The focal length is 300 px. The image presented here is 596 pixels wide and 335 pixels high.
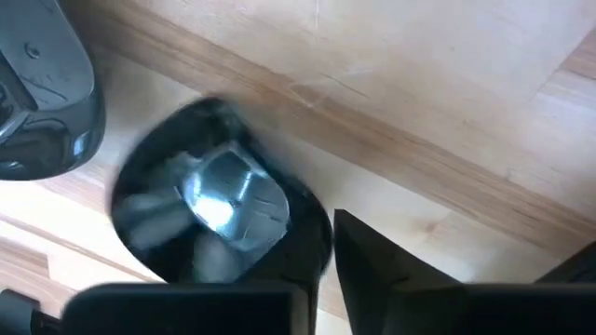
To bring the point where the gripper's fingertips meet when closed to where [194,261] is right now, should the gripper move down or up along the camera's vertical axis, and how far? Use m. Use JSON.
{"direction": "down", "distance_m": 0.023}

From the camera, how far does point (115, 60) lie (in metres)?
0.113

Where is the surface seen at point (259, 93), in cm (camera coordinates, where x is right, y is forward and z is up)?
(-1.4, 11.0, 2.7)

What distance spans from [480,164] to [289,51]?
0.077m

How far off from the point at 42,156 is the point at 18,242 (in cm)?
13.9

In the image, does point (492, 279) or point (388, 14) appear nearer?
point (388, 14)

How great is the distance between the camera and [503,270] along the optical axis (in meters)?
0.132

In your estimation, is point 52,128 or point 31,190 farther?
point 31,190

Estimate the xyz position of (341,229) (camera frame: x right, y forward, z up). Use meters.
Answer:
(0.013, 0.092, -0.018)

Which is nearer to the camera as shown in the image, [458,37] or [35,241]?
[458,37]

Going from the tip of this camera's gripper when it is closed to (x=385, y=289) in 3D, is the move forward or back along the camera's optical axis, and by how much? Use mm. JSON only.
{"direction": "back", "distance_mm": 48}

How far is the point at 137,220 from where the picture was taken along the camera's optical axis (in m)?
0.141

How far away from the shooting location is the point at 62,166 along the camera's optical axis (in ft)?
0.371

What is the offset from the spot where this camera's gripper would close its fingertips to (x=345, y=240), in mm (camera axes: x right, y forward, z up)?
(3, -22, -2)

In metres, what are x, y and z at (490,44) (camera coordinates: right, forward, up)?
(0.055, 0.088, 0.036)

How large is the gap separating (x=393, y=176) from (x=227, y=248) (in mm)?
78

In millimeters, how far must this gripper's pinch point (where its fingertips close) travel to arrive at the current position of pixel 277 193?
25

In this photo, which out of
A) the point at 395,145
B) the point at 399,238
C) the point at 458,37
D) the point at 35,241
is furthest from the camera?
the point at 35,241

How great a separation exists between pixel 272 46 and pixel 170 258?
0.342ft

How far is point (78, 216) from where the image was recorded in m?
0.170

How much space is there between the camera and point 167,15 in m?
0.101

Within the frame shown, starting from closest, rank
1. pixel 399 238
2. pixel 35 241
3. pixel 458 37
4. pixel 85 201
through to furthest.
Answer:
pixel 458 37, pixel 399 238, pixel 85 201, pixel 35 241

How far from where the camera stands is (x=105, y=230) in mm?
172

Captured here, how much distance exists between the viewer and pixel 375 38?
0.093m

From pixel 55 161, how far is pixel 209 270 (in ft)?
0.240

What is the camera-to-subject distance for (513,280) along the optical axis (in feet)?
0.438
